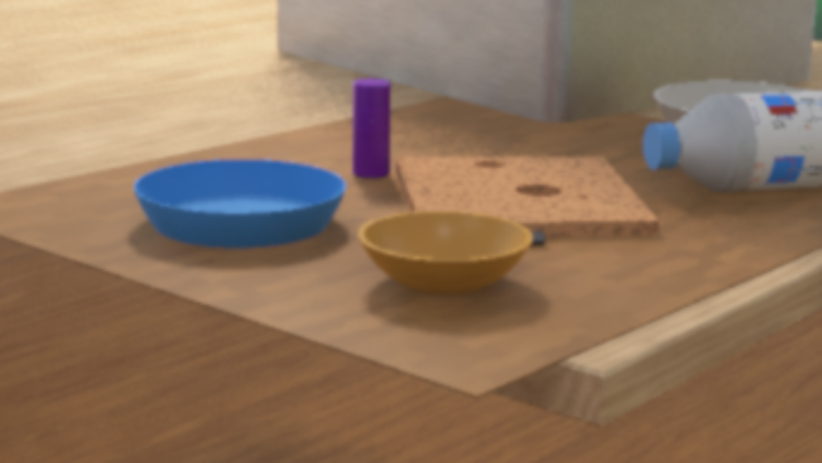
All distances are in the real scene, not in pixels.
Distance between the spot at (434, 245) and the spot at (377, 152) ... 18cm
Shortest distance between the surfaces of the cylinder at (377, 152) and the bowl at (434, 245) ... 17cm
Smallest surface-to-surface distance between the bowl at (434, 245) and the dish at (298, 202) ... 5cm
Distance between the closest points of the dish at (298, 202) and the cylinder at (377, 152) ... 7cm
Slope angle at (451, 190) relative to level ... 0°
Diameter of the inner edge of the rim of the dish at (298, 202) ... 12cm
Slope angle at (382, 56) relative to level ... 90°
